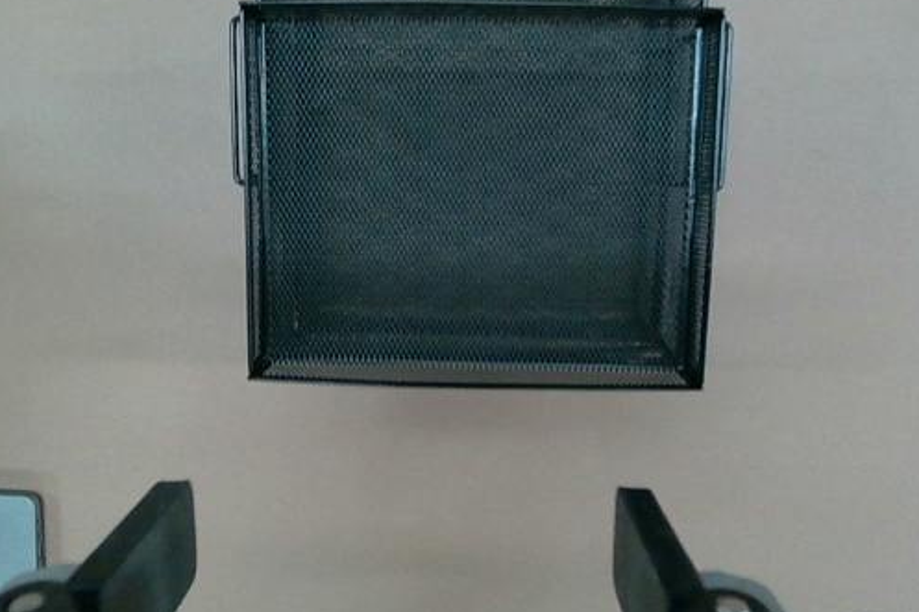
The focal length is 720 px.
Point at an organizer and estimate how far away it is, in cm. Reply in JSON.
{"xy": [405, 206], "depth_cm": 52.1}
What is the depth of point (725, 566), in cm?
55.2
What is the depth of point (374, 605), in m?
0.562
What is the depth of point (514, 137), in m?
0.515
